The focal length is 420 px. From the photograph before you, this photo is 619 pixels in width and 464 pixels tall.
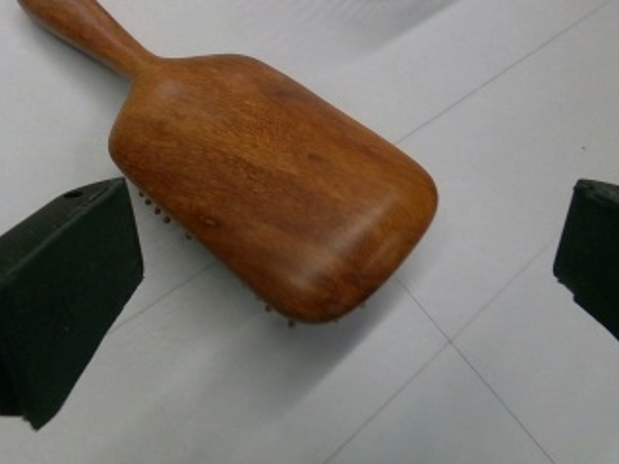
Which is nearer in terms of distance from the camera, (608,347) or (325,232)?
(325,232)

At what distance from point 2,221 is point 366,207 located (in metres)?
0.155

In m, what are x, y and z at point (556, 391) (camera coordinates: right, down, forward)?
(0.111, 0.072, 0.184)

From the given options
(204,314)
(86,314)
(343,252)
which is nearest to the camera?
(86,314)

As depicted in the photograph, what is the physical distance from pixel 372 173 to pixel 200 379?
10.5cm

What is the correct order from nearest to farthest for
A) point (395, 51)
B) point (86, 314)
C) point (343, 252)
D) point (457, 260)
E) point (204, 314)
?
point (86, 314) < point (343, 252) < point (204, 314) < point (457, 260) < point (395, 51)

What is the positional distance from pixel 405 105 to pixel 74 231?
0.202 metres

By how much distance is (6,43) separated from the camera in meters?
0.214

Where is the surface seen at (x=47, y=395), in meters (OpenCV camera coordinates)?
(-0.040, 0.025, 0.064)

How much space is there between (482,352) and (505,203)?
0.080 m

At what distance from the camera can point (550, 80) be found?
0.257 m

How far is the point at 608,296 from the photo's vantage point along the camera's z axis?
7.6 cm

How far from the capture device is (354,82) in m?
0.235

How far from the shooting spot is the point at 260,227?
14.5cm

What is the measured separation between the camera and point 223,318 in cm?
17.8

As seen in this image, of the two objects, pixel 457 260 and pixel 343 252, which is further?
pixel 457 260

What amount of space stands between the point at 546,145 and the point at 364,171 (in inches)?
5.74

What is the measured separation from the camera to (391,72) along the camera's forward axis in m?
0.241

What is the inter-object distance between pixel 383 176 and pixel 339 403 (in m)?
0.093

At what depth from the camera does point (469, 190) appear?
0.715 ft

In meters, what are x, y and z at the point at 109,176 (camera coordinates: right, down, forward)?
(-0.093, -0.026, 0.195)

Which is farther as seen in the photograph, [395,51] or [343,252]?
[395,51]

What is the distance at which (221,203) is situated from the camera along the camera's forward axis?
0.491 ft
